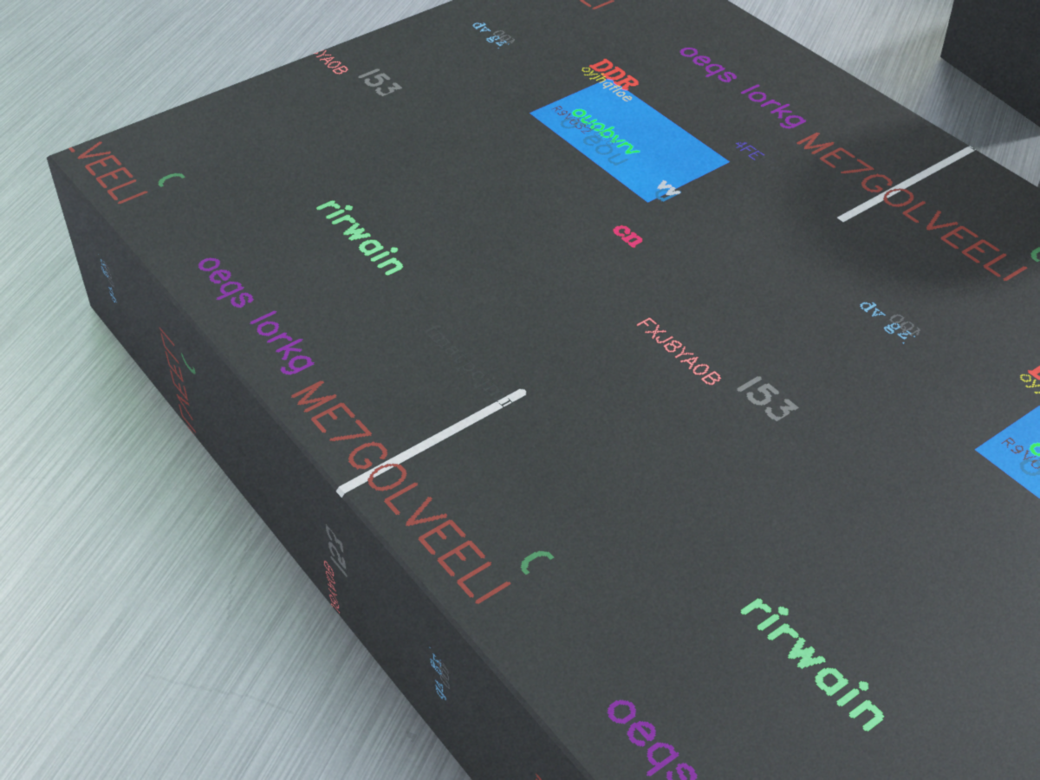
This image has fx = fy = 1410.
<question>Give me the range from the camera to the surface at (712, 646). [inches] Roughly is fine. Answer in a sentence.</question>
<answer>The surface at (712, 646) has a depth from the camera of 10 inches.</answer>
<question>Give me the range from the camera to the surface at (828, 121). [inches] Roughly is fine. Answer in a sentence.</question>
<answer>The surface at (828, 121) has a depth from the camera of 15 inches.</answer>
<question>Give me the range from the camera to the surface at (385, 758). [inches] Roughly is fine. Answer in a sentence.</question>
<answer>The surface at (385, 758) has a depth from the camera of 12 inches.</answer>
